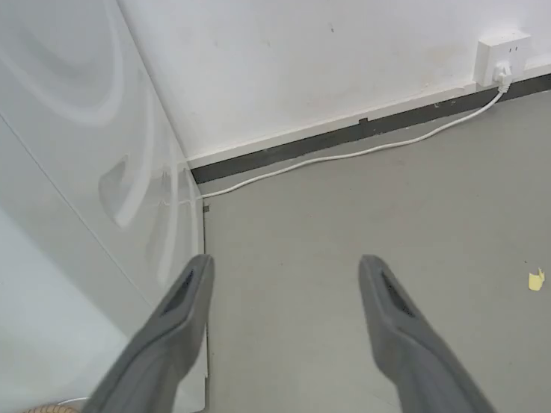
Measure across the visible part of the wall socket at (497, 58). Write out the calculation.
Real size: about 10.8 cm
Opposite edges: (476, 58), (527, 58)
Apparent size = 527 - 476 = 51 px
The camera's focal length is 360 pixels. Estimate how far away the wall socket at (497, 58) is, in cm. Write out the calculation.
Distance = focal length * real size / apparent size = 360 * 10.8 / 51 = 76.2 cm
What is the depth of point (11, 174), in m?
0.225
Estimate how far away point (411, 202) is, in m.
0.687
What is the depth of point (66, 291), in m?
0.271
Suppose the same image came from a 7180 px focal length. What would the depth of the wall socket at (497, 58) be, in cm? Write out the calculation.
Distance = focal length * real size / apparent size = 7180 * 10.8 / 51 = 1520.5 cm
